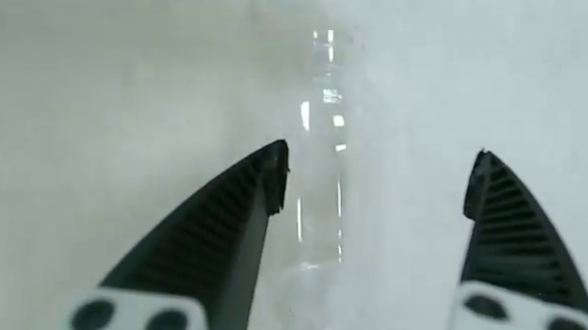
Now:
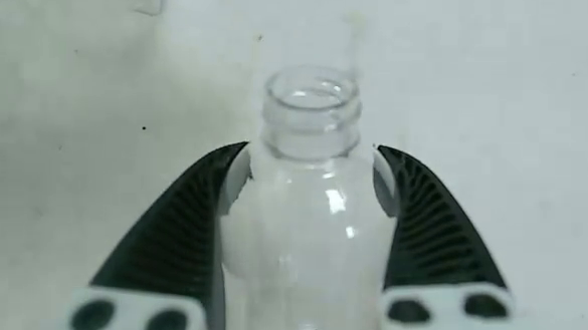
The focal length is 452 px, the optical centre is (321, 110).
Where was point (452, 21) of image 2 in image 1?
out of view
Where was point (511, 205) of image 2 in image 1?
[424, 182]
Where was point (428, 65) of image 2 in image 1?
[359, 5]
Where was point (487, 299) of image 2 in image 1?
on the gripper
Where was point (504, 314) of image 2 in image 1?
on the gripper
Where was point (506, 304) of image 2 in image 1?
on the gripper
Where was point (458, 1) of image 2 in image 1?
out of view
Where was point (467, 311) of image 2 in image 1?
on the gripper
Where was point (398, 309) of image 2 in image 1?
on the gripper
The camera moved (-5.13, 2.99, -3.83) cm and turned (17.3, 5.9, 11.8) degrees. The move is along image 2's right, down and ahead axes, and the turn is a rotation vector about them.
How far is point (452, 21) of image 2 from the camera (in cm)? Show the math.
Match in image 1: out of view, so can't triangulate
Depth ≈ 19.5 cm
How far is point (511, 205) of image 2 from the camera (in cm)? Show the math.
Match in image 1: (424, 182)
Lens distortion: small
Corrected for the turn = (424, 182) rotated by (-17.3, -5.9, -11.8) degrees = (411, 309)
Shift in y = 309 - 205 = 104 px
Pixels from centre = 309 - 110 = 199 px
Depth = (focal length · move down - pixels from centre · move ahead) / shift = (452 · 2.99 - 199 · (-3.83)) / 104 = (1351.48 - (-762.17)) / 104 = 2113.65 / 104 = 20.3 cm
